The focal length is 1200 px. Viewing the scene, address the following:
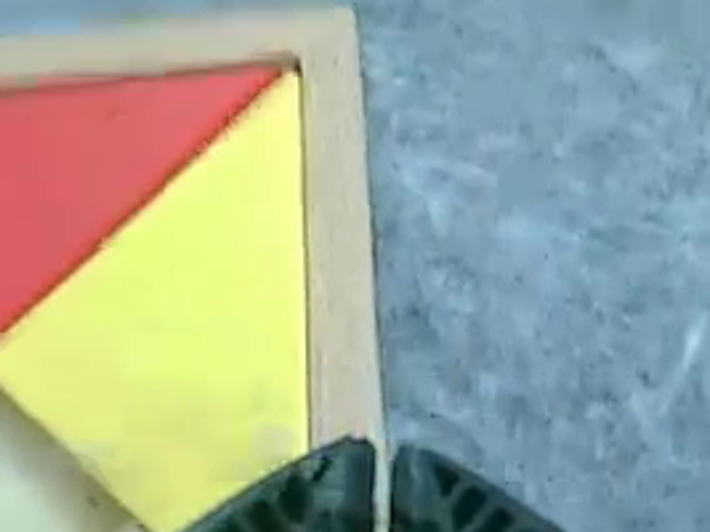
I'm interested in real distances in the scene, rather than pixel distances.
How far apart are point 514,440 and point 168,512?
0.049 meters

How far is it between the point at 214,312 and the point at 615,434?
0.061 metres

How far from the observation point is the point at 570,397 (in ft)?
0.571

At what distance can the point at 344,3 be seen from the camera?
0.214 meters

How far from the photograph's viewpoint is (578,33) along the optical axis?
0.205 meters

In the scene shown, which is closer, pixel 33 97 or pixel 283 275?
pixel 283 275

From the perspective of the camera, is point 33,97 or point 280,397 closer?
point 280,397

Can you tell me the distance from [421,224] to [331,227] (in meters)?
0.016

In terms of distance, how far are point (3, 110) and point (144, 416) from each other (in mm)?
61

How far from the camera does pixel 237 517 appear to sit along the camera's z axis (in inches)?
4.30

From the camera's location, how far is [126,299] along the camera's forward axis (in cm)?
18.1

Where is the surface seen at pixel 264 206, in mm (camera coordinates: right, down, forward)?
(-14, -9, 187)

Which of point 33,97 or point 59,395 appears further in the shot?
point 33,97

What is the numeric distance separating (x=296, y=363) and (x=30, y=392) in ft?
0.124

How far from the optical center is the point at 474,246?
0.188 m

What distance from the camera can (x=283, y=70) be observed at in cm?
19.9

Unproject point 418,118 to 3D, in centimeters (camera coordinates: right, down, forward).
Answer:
(1.1, -2.5, 20.2)

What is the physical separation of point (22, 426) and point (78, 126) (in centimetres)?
4.9

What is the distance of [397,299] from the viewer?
186mm

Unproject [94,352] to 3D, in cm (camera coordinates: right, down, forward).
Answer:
(-3.8, 1.2, 17.8)

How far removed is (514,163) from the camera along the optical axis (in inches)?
7.67
